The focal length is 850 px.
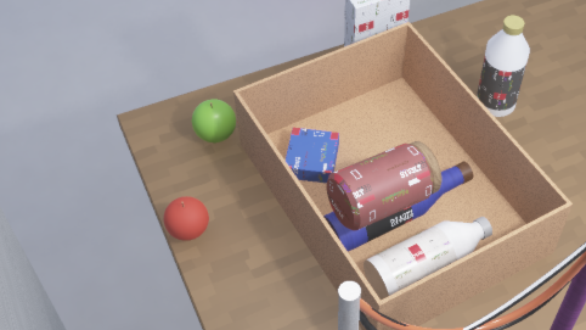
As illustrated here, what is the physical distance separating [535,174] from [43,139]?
156.9 cm

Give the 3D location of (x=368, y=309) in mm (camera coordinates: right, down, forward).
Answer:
(67, 128, 743)

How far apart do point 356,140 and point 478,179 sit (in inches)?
7.80

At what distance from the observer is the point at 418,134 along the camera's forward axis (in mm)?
1318

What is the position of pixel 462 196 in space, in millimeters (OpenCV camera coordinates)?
(252, 47, 1242)

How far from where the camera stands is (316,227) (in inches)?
43.95

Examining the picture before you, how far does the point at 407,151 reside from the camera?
1.116m

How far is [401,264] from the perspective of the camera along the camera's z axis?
43.25 inches

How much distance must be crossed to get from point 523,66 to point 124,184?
126.6cm

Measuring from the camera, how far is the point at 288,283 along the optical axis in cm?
116.6

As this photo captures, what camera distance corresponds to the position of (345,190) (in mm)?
1077

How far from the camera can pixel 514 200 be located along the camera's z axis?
1211mm

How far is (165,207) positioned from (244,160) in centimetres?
14.0

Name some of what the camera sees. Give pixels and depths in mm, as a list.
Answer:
- bottle (503,68): 1256 mm
- jar (383,184): 1086 mm
- box (313,154): 1265 mm

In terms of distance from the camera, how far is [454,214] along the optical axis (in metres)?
1.222
